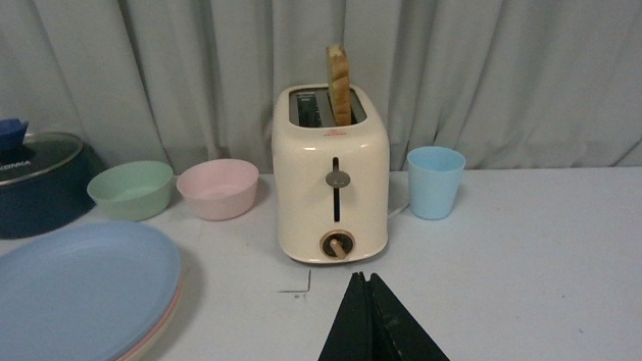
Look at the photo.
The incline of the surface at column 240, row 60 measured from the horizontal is 84 deg.
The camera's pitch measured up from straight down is 61 deg.
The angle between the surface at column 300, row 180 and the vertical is 3 deg.
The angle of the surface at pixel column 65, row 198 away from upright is 2 deg.
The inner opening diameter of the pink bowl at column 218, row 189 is 11.2cm.
